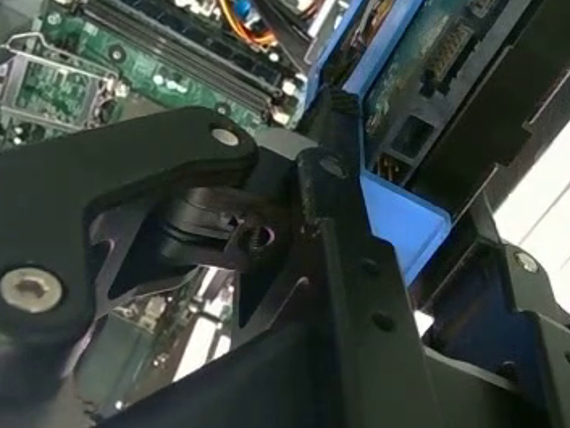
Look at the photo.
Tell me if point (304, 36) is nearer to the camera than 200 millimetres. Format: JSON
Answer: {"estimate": false}
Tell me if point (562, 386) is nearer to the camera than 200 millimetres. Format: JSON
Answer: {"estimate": true}
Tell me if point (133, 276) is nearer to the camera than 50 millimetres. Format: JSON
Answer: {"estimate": false}
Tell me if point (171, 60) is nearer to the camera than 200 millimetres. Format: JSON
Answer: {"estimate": false}
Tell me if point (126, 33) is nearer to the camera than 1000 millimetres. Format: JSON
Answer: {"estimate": true}
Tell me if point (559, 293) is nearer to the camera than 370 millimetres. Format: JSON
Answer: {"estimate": false}
